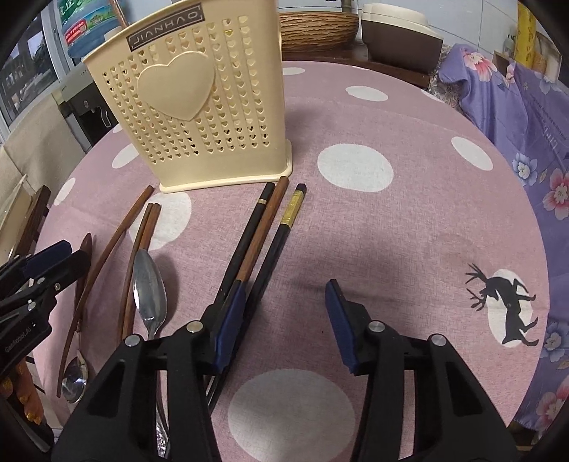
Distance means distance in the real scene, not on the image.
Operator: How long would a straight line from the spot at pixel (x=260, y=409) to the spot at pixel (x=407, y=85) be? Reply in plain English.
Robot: Just about 20.3 inches.
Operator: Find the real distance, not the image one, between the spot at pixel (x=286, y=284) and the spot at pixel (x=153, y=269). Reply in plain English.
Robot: About 3.4 inches apart.
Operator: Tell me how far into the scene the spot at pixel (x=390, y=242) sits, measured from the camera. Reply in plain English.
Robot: 5.5 inches from the camera.
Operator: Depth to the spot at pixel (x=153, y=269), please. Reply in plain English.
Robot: 4.8 inches.
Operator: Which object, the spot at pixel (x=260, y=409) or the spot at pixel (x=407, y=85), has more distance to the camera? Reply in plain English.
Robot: The farther one is the spot at pixel (x=407, y=85).
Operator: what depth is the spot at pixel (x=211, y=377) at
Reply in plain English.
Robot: 4.0 inches from the camera.
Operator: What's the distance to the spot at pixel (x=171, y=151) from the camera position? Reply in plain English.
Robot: About 6.0 inches from the camera.
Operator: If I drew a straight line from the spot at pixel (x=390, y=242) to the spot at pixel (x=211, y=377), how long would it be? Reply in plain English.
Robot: About 5.7 inches.
